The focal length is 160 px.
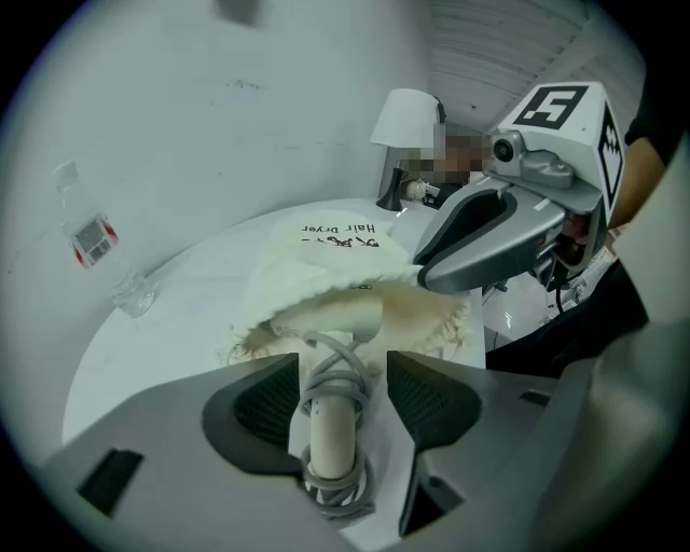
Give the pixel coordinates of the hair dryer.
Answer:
[330,431]

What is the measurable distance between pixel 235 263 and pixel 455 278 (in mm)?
300

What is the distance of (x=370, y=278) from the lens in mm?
104

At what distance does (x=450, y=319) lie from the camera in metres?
0.143

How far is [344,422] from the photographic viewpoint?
99mm

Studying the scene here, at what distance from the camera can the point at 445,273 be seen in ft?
0.311

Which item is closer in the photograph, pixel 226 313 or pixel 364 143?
pixel 226 313

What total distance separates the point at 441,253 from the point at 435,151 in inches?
17.06

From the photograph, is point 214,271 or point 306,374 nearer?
point 306,374

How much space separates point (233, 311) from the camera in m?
0.183

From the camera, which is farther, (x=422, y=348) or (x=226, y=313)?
(x=226, y=313)

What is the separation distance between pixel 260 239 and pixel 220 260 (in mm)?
88

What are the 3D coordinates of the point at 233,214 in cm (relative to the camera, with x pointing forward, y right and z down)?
(32.3, -26.3, -14.7)

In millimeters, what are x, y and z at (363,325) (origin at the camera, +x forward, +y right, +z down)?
(143, 16, 44)

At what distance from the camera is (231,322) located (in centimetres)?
17.1

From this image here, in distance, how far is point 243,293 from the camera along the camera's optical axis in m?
0.205

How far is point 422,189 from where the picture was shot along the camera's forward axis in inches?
38.21
